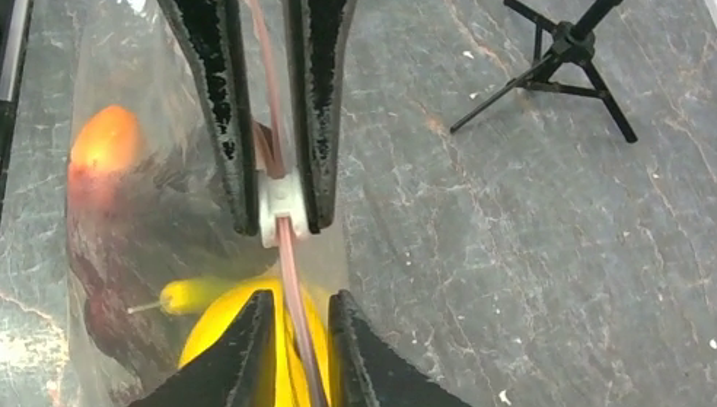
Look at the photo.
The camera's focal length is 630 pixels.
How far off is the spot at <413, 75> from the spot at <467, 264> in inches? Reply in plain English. Between the spot at <467, 264> and the spot at <413, 75>, the distance is 7.2 inches.
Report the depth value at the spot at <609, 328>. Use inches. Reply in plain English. In camera coordinates, the spot at <609, 328> has a depth of 20.1 inches.
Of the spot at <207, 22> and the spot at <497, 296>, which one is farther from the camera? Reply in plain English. Between the spot at <497, 296> and the spot at <207, 22>, the greater distance from the camera belongs to the spot at <497, 296>.
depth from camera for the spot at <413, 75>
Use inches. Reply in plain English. Relative to the camera, the spot at <413, 75> sits at a depth of 22.5 inches.
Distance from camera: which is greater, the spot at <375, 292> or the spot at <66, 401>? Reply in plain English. Out of the spot at <375, 292> and the spot at <66, 401>, the one further from the camera is the spot at <375, 292>.
